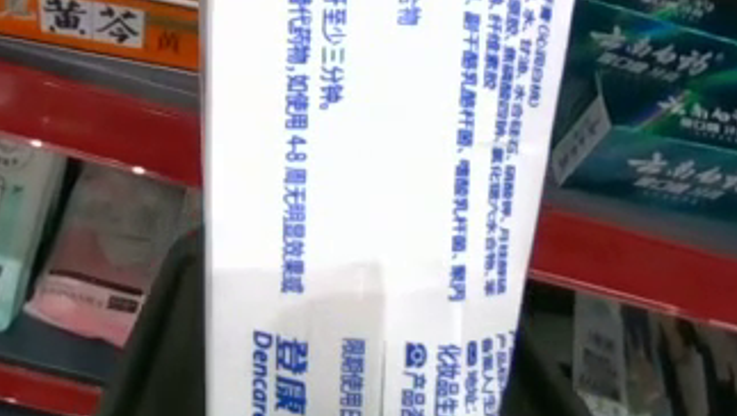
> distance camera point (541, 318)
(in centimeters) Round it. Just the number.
76
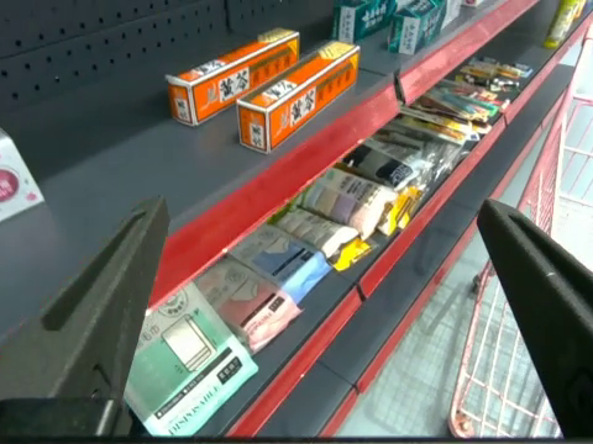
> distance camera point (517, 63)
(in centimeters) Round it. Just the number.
151
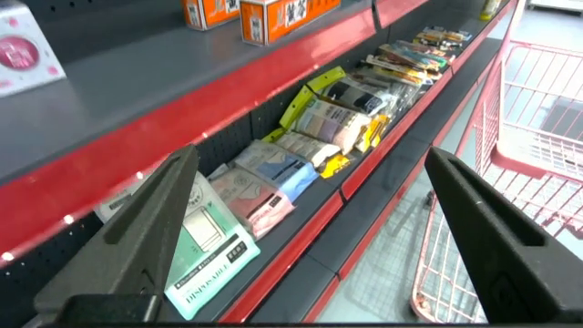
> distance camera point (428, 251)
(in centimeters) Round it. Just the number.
117
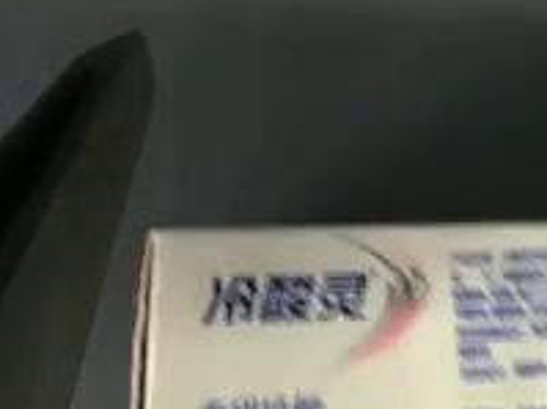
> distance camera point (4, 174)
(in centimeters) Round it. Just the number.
10
